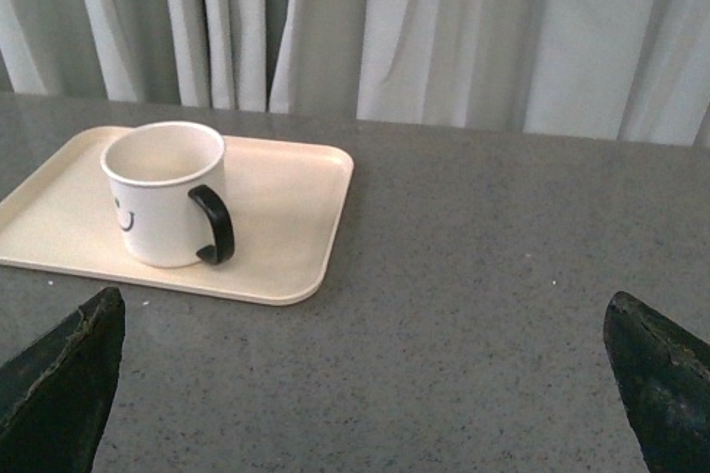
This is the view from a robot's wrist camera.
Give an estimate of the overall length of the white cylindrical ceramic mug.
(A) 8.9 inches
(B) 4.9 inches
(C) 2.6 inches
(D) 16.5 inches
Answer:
(B)
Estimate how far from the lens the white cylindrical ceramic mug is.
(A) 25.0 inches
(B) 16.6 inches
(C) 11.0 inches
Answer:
(B)
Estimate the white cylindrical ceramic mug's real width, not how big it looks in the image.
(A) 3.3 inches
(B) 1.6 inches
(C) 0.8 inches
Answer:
(A)
